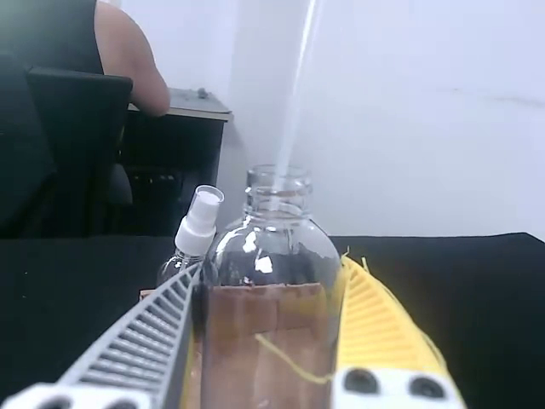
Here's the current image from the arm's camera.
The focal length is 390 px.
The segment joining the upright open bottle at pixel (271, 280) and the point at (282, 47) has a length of 1.382 metres.
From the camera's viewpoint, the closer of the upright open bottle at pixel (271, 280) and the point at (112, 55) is the upright open bottle at pixel (271, 280).
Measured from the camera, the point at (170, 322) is 0.096 metres away.
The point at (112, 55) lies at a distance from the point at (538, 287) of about 0.717 metres.
